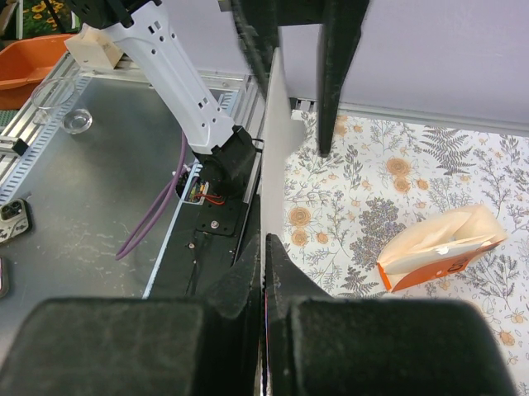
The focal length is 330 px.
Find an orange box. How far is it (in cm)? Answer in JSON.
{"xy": [436, 247], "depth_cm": 41.4}
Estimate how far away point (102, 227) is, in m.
0.590
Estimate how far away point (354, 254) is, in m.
0.544
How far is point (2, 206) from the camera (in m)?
0.606
